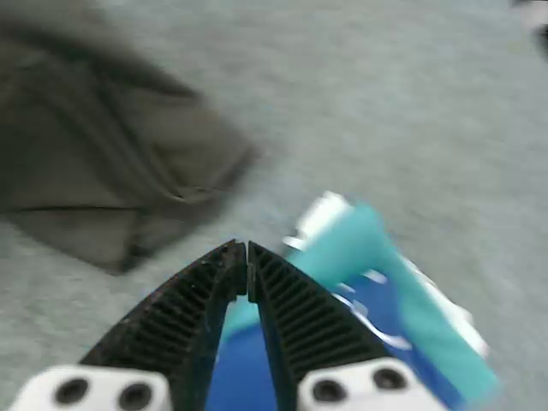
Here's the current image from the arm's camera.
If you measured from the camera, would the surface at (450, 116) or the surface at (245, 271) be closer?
surface at (245, 271)
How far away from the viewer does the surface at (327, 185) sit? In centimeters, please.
27.7
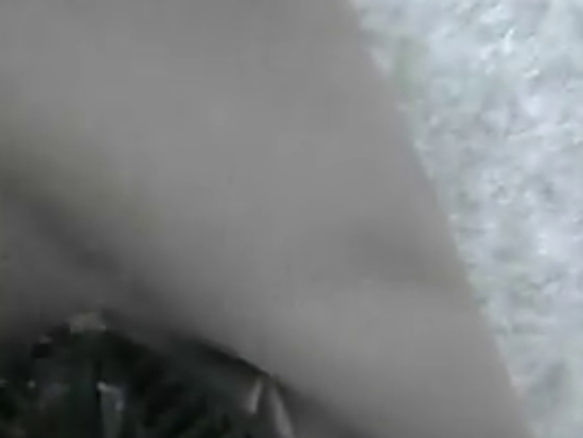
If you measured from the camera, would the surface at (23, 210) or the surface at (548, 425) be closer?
surface at (23, 210)
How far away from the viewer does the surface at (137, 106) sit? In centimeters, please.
12.3
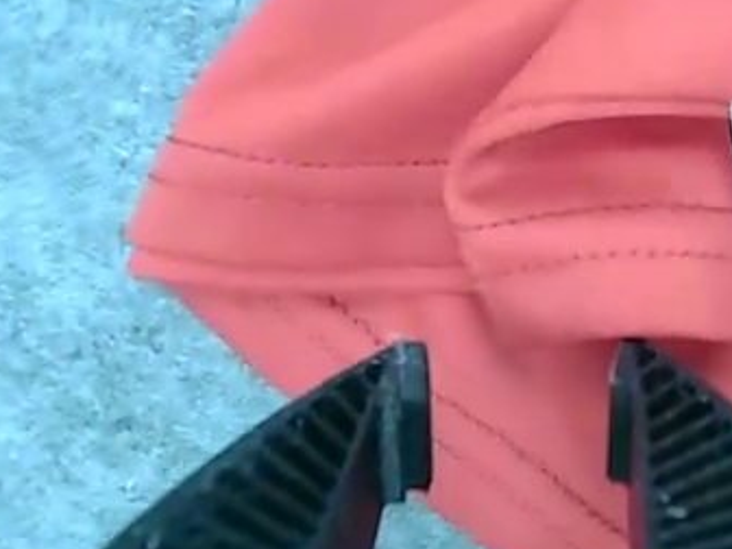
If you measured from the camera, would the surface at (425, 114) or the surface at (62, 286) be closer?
surface at (425, 114)
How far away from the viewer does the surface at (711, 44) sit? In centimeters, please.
12.2
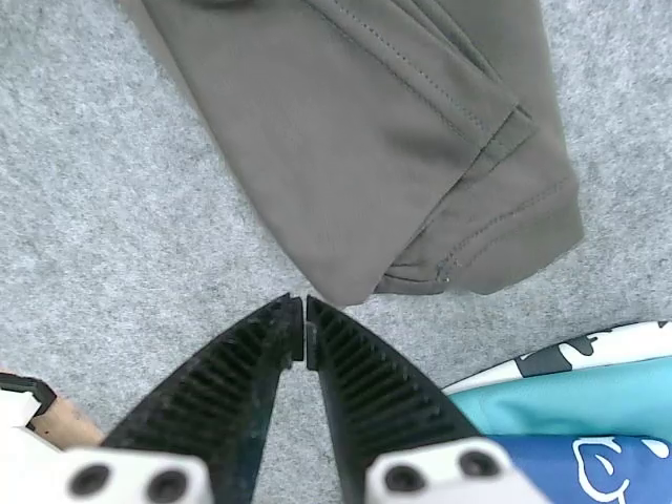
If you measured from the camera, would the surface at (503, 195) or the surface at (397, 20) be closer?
surface at (397, 20)
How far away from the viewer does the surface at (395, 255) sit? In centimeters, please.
20.4
